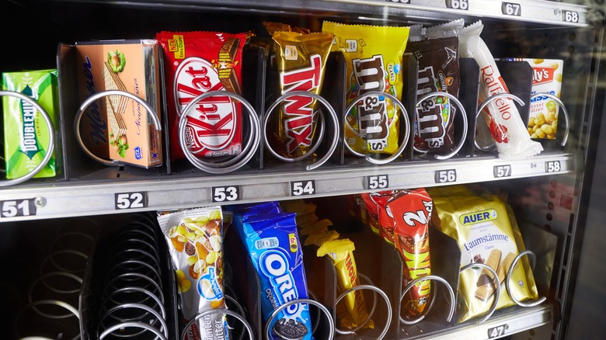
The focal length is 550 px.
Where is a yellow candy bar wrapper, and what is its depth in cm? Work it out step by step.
Pixel: (369, 77)
Edge pixels: (367, 26), (378, 153)
Apparent span = √((378 − 367)² + (153 − 26)²) = 127 px
Actual span ≈ 14.0 cm
Depth = focal length × actual span / apparent span = 550 × 14.0 / 127 = 60.6 cm
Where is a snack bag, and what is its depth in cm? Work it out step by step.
Pixel: (497, 108)
Edge pixels: (466, 27), (522, 157)
Apparent span = √((522 − 466)² + (157 − 27)²) = 142 px
Actual span ≈ 16.3 cm
Depth = focal length × actual span / apparent span = 550 × 16.3 / 142 = 63.1 cm
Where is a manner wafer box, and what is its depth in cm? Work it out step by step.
Pixel: (121, 112)
Edge pixels: (112, 41), (130, 164)
Apparent span = √((130 − 112)² + (164 − 41)²) = 124 px
Actual span ≈ 11.5 cm
Depth = focal length × actual span / apparent span = 550 × 11.5 / 124 = 51.0 cm
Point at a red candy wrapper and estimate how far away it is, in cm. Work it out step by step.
Pixel: (200, 78)
Edge pixels: (198, 32), (210, 156)
Apparent span = √((210 − 198)² + (156 − 32)²) = 125 px
Actual span ≈ 11.8 cm
Depth = focal length × actual span / apparent span = 550 × 11.8 / 125 = 51.9 cm
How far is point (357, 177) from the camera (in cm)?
56.4
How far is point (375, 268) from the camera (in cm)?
65.3
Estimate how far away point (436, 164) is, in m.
0.593
